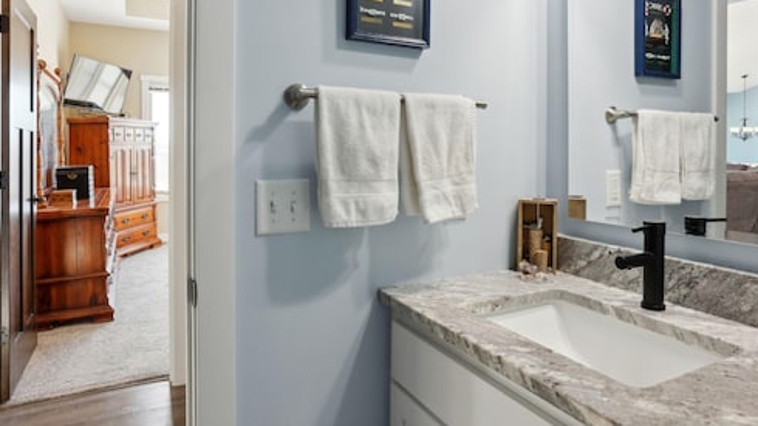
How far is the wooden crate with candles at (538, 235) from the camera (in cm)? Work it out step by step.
Opposite edges: (541, 197), (540, 270)
True size ~ 21.9 cm
Apparent size = sqrt((541 - 540)**2 + (270 - 197)**2) = 73 px
Focal length ~ 490 px
Distance from the camera = focal length * true size / apparent size = 490 * 21.9 / 73 = 147.0 cm
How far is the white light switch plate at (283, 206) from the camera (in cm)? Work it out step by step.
Opposite edges: (283, 179), (283, 233)
True size ~ 13.0 cm
Apparent size = 233 - 179 = 54 px
Distance from the camera = focal length * true size / apparent size = 490 * 13.0 / 54 = 118.0 cm
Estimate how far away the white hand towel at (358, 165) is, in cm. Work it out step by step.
Opposite edges: (357, 88), (357, 228)
True size ~ 32.6 cm
Apparent size = 228 - 88 = 140 px
Distance from the camera = focal length * true size / apparent size = 490 * 32.6 / 140 = 114.1 cm
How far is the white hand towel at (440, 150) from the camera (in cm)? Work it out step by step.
Opposite edges: (438, 93), (438, 222)
True size ~ 32.9 cm
Apparent size = 222 - 93 = 129 px
Distance from the camera = focal length * true size / apparent size = 490 * 32.9 / 129 = 125.0 cm
